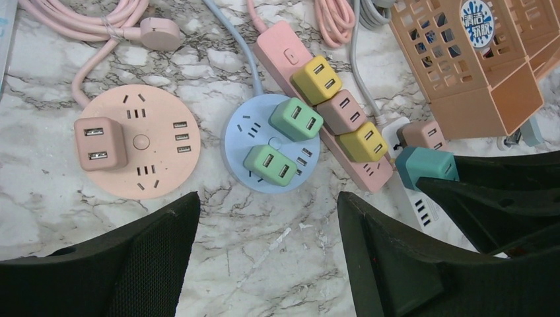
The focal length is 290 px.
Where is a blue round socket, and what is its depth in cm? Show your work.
Position in the image: (249, 132)
Endpoints: (238, 107), (298, 185)
Span in pixels = √((298 - 238)² + (185 - 107)²) = 98 px
Physical span ≈ 10.6 cm
Depth = focal length × physical span / span in pixels = 290 × 10.6 / 98 = 31.4 cm
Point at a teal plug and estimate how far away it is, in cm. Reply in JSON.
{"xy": [422, 162], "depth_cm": 25.6}
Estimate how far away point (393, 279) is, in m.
0.079
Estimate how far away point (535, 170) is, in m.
0.203
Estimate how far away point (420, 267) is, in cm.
6.4
